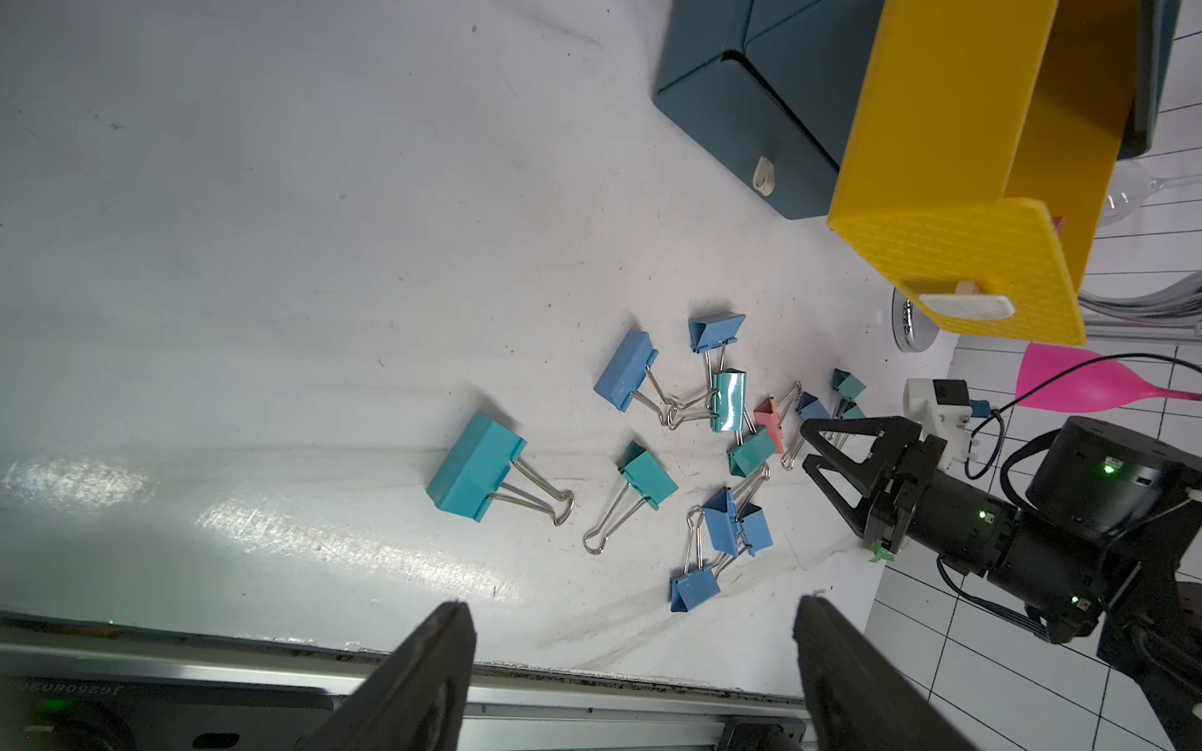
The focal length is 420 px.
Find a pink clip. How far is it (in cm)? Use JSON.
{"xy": [765, 415], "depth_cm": 41.9}
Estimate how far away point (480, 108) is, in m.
0.229
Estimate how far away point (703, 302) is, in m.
0.357
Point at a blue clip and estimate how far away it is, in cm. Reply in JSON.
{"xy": [711, 332], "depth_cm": 35.0}
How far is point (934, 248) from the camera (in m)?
0.178
